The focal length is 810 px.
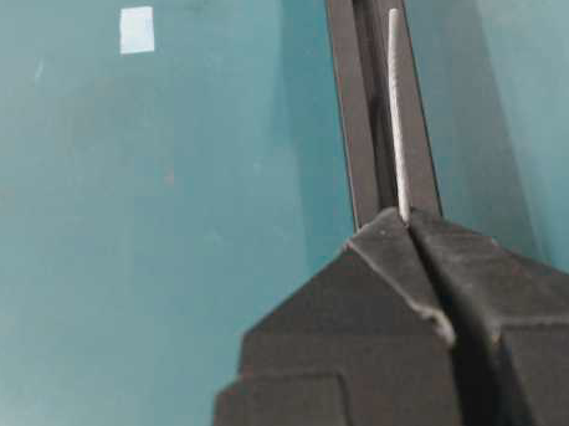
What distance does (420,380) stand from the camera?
0.078 meters

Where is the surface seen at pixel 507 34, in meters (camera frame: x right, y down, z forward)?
(0.067, -0.054, 0.241)

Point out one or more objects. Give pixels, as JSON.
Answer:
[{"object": "wire", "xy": [398, 108]}]

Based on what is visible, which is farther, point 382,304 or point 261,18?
point 261,18

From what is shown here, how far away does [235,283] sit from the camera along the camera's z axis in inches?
8.48

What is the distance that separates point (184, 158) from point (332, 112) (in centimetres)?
4.5

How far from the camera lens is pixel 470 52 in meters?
0.239

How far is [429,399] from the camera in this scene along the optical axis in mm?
75

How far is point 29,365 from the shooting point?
212 mm

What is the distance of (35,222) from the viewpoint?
0.230 meters

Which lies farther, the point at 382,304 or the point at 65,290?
the point at 65,290

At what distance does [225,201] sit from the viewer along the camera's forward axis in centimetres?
22.6

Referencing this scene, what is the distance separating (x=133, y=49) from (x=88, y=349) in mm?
96

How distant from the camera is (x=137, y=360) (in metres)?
0.209

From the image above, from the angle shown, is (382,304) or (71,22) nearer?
(382,304)

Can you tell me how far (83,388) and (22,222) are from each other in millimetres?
53

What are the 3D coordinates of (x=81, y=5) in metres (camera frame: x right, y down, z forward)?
(-0.066, -0.067, 0.262)

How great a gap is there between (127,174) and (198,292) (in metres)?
0.043
